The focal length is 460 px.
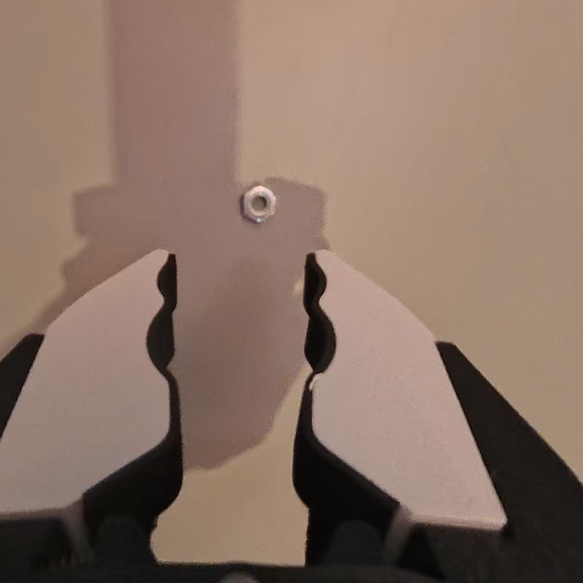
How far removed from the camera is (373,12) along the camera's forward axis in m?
0.183

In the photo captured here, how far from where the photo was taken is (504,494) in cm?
6.9

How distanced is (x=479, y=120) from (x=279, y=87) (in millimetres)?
86

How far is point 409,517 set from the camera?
2.52 inches

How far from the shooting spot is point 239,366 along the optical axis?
210 mm

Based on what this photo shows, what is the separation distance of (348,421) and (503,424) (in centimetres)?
2.6

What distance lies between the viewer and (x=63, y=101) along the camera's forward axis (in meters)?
0.170

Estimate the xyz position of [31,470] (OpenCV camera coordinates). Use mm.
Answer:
(-38, 26, 63)

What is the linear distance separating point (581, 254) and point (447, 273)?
0.063 m

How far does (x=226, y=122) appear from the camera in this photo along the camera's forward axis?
18.3 cm

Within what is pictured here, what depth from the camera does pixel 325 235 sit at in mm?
202

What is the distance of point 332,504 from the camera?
72 mm

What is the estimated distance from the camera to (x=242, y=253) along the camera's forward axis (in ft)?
0.648

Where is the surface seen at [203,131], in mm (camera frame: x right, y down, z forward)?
(-37, -66, 182)

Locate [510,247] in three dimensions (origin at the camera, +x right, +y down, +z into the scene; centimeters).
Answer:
(9.7, -2.0, 21.8)

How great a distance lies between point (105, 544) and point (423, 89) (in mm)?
196
